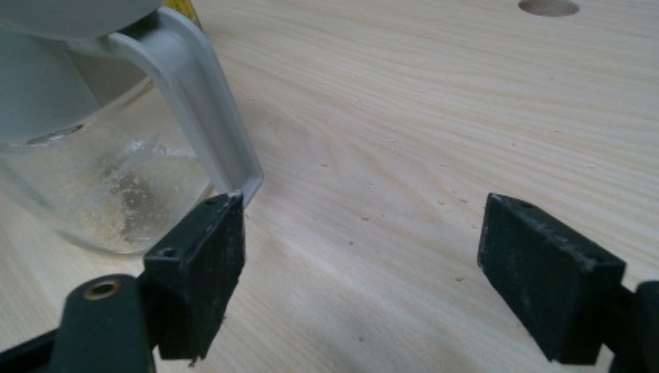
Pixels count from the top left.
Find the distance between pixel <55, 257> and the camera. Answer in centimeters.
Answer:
The depth is 15.3 centimeters.
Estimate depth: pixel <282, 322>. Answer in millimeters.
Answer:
Pixel <282, 322> sits about 126 millimeters away.
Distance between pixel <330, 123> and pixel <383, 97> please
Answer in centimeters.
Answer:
That's roughly 4.3 centimeters.
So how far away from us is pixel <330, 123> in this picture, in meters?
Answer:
Around 0.208 meters.
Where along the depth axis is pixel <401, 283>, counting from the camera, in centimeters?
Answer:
13.3 centimeters or so.
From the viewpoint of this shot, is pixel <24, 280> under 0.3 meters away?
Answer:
Yes
